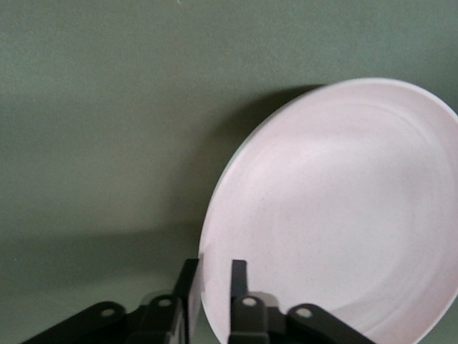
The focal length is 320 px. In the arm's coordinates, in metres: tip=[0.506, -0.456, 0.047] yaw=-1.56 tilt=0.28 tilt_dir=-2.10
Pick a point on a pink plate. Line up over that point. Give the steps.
Pink plate: pixel (348, 203)
Going straight down, the gripper lands at: (210, 277)
Gap right in the picture: about 0.095 m
Gap up in the picture: about 0.027 m
Picture right, in the arm's axes = (cos(yaw), sin(yaw)) = (cos(-1.56), sin(-1.56)) = (0.011, -1.000)
Picture up, in the arm's axes = (-sin(yaw), cos(yaw)) = (1.000, 0.011)
Move = gap right * picture right + gap up * picture up = 0.095 * (0.011, -1.000) + 0.027 * (1.000, 0.011) = (0.028, -0.095) m
Target = tip + move = (0.506, -0.456) + (0.028, -0.095) = (0.534, -0.551) m
Distance to move = sqrt(0.028^2 + (-0.095)^2) = 0.099 m
Already lined up (within 0.02 m)? 0.099 >= 0.02, so no
